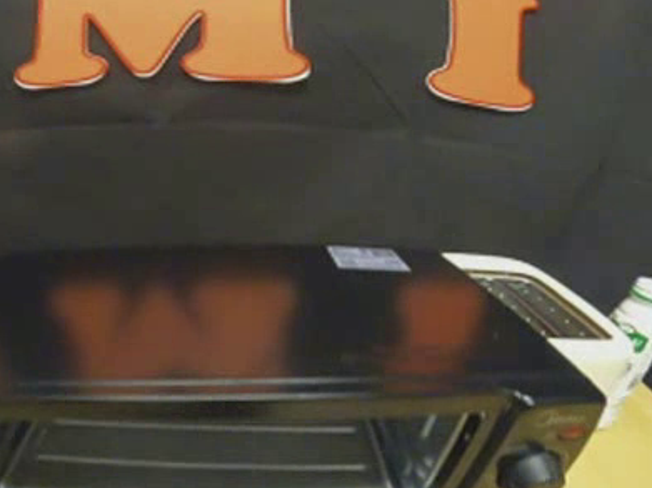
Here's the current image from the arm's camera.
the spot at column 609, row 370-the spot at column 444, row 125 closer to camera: the spot at column 609, row 370
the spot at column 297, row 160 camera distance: 77.7 centimetres
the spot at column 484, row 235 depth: 86.3 centimetres
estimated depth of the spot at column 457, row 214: 84.3 centimetres
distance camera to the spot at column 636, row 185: 86.5 centimetres
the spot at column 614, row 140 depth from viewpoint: 83.1 centimetres
